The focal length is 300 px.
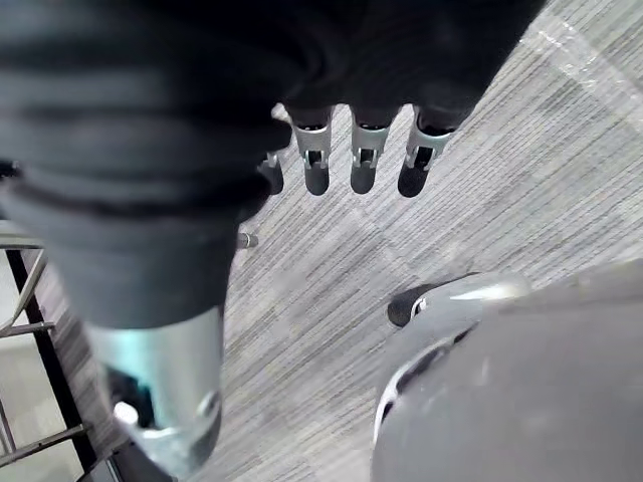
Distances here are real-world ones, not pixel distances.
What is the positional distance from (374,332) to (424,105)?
0.57m

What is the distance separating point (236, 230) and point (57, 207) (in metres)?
0.03

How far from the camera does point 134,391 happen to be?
0.07 m

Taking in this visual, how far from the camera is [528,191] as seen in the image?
491 millimetres

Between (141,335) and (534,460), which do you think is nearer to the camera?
(141,335)

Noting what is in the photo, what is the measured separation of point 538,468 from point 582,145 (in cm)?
54.9

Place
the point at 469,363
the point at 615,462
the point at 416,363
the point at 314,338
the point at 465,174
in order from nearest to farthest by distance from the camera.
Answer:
1. the point at 615,462
2. the point at 469,363
3. the point at 416,363
4. the point at 465,174
5. the point at 314,338

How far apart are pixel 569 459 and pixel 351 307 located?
53.5 cm

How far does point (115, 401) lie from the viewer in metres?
0.07

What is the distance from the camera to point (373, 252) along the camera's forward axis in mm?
605

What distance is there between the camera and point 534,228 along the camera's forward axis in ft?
1.60

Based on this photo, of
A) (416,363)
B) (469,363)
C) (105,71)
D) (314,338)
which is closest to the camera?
(105,71)

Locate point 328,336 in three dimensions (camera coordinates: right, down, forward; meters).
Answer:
(0.034, 0.182, 0.656)

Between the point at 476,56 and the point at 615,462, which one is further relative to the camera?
the point at 615,462

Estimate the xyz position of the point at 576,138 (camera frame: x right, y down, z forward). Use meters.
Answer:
(0.409, -0.177, 0.464)

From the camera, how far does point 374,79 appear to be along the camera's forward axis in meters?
0.07

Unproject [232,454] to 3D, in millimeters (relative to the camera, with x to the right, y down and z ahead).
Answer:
(-209, 531, 798)

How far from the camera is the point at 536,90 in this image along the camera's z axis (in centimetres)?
48.5

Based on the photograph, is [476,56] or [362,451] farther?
[362,451]

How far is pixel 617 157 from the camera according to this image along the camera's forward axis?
44.3cm

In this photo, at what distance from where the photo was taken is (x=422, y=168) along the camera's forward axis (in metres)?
0.15

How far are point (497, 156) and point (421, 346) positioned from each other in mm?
435

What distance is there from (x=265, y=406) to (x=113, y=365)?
0.76m
